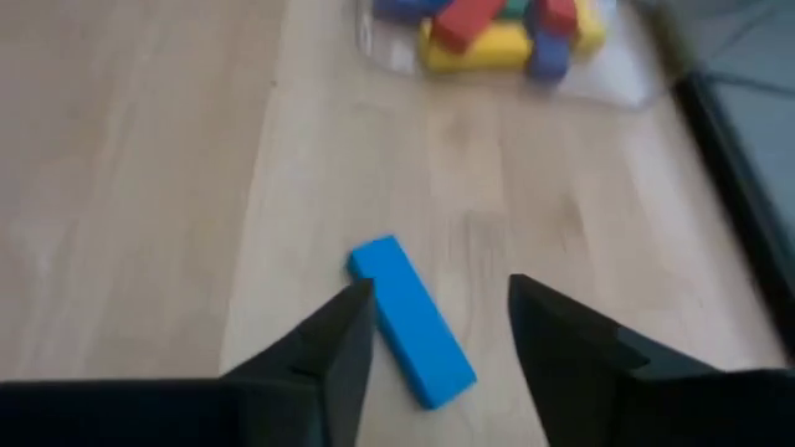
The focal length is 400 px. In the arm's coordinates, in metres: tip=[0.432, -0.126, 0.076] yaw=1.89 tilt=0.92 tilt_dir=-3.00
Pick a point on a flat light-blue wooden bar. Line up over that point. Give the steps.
Flat light-blue wooden bar: at (410, 322)
Spot straight below the gripper: (387, 358)
Offset right in the picture: about 0.009 m
Offset up in the picture: about 0.013 m
Picture right, in the arm's axes = (cos(yaw), sin(yaw)) = (cos(1.89), sin(1.89)) = (-0.314, 0.949)
Picture up, in the arm's axes = (-sin(yaw), cos(yaw)) = (-0.949, -0.314)
Move = offset right * picture right + offset up * picture up = 0.009 * (-0.314, 0.949) + 0.013 * (-0.949, -0.314) = (-0.015, 0.004) m
Goal = tip + move = (0.432, -0.126) + (-0.015, 0.004) = (0.417, -0.122) m
Length of the move = sqrt((-0.015)^2 + 0.004^2) = 0.016 m
Lined up before moving (within 0.02 m)? 0.016 < 0.02, so yes
